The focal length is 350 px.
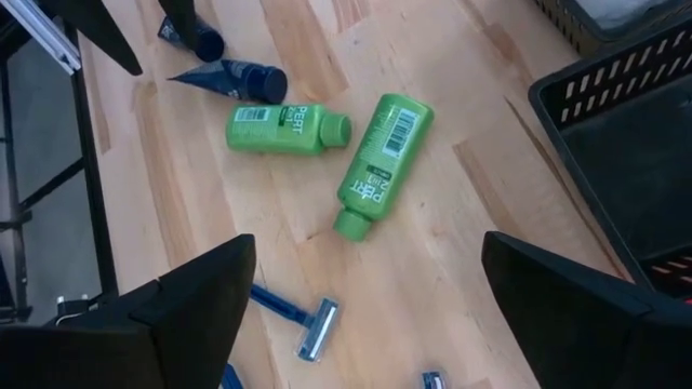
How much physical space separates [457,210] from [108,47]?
252 mm

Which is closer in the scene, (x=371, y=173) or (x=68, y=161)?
(x=371, y=173)

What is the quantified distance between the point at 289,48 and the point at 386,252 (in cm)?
19.2

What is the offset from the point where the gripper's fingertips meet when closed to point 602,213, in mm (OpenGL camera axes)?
(102, 10, -42)

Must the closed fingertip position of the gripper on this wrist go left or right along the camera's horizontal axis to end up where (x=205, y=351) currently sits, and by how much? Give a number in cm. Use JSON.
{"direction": "left", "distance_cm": 4.0}

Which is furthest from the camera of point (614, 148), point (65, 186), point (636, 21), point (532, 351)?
point (65, 186)

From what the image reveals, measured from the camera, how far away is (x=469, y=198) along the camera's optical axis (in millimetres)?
224

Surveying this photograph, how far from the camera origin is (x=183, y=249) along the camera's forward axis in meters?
0.30

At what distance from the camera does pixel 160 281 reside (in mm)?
74

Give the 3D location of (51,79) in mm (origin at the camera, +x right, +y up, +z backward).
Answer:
(-1681, 652, -2000)

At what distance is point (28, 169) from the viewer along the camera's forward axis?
192.7cm

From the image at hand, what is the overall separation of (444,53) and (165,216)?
0.27 meters

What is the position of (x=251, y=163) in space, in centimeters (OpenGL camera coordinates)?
(-7.7, 2.5, -29.4)

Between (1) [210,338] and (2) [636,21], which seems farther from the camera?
(2) [636,21]

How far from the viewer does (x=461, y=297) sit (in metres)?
0.22

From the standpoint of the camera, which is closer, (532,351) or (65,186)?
(532,351)

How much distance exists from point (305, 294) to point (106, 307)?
199 mm

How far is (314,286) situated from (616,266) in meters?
0.18

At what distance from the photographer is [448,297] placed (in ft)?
0.72

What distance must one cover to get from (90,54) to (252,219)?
0.32 meters

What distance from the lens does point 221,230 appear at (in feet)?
0.96

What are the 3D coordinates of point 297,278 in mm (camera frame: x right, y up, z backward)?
(-34, -63, -259)

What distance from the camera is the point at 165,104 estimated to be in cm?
34.6

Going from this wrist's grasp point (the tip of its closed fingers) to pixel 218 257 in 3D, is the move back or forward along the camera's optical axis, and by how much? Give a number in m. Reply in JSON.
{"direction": "back", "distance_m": 0.023}

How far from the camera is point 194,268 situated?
0.262 ft

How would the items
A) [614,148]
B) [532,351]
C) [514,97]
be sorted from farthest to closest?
[514,97]
[614,148]
[532,351]

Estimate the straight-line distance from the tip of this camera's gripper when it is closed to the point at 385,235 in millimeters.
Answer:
133
